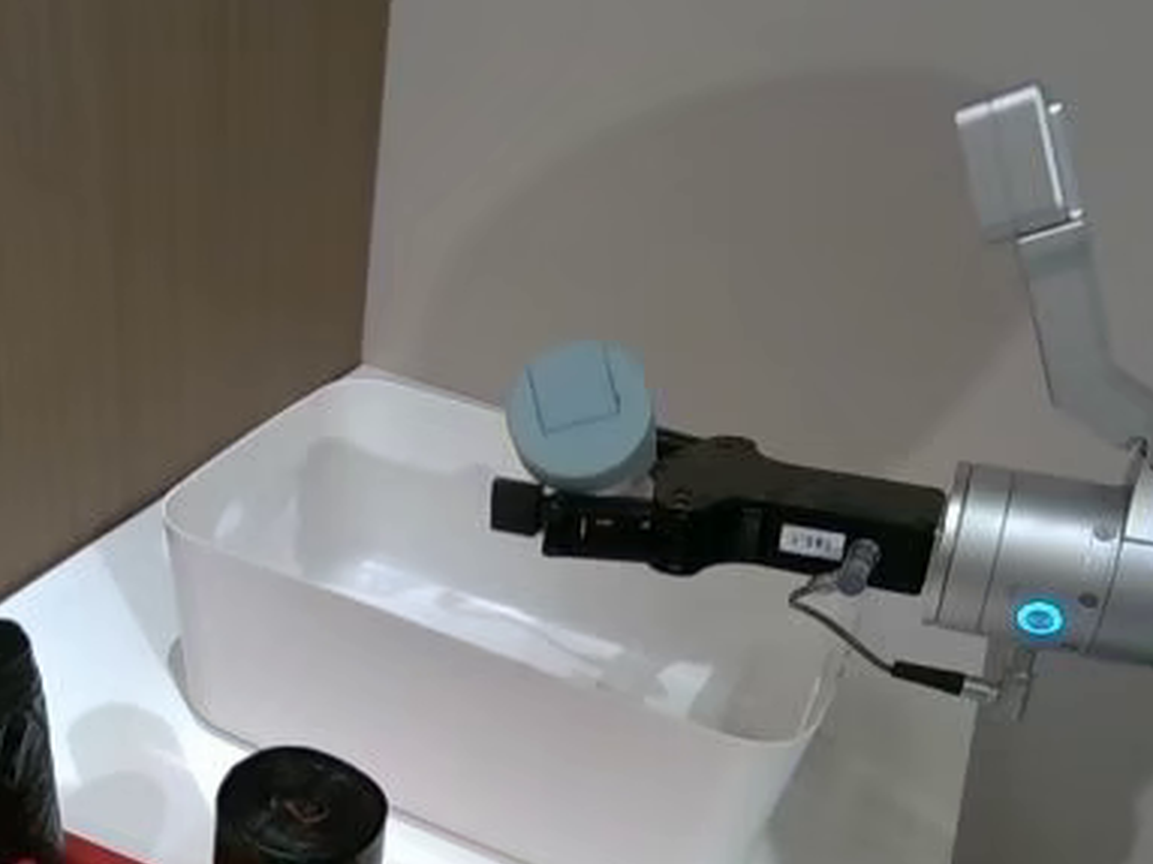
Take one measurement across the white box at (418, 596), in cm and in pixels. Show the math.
Actual span ≈ 28.5 cm
Edge pixels: (175, 488), (797, 764)
Span in pixels = √((797 − 175)² + (764 − 488)²) = 680 px
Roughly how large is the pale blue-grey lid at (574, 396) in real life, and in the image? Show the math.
Actual span ≈ 5.2 cm
Edge pixels: (558, 347), (605, 487)
Span in pixels = √((605 − 558)² + (487 − 347)²) = 148 px
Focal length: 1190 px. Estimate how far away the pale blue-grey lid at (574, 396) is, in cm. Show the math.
Distance = focal length × actual span ÷ span in pixels = 1190 × 5.2 ÷ 148 = 41.8 cm
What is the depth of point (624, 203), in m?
0.76
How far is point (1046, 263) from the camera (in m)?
0.35
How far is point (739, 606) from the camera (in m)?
0.60
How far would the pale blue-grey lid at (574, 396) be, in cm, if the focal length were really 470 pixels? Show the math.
Distance = focal length × actual span ÷ span in pixels = 470 × 5.2 ÷ 148 = 16.5 cm
